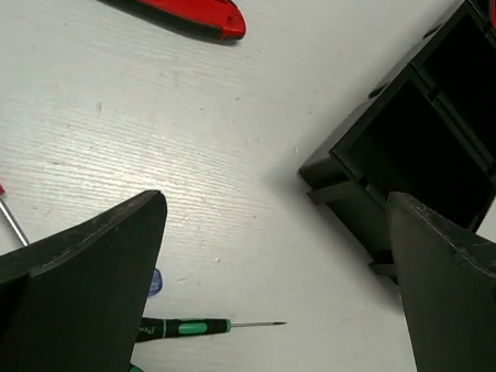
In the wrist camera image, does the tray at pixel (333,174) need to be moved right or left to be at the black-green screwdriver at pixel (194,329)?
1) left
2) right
1
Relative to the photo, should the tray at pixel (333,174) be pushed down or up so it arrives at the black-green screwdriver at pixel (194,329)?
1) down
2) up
1
